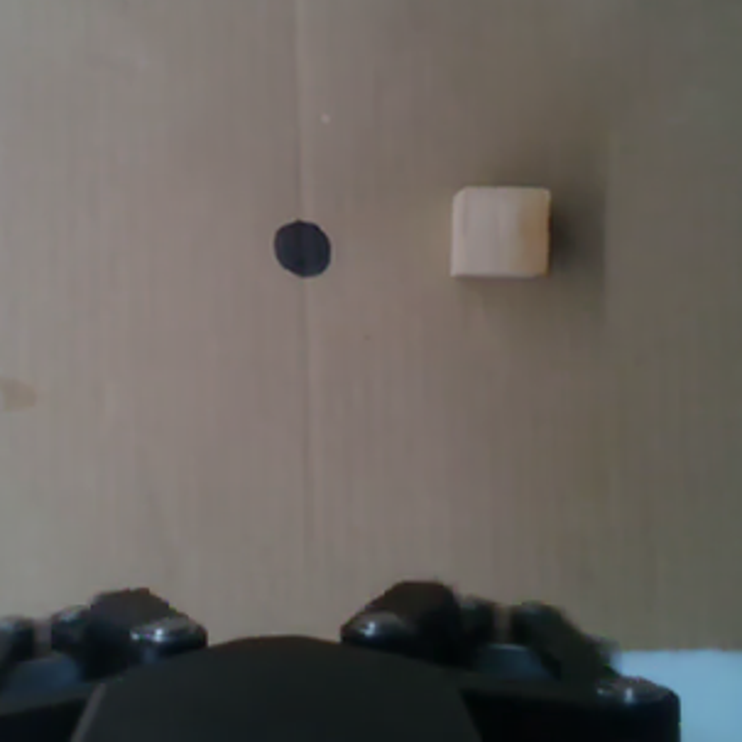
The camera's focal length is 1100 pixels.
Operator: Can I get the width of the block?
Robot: Roughly 32 millimetres.
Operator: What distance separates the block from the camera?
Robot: Close to 381 millimetres.
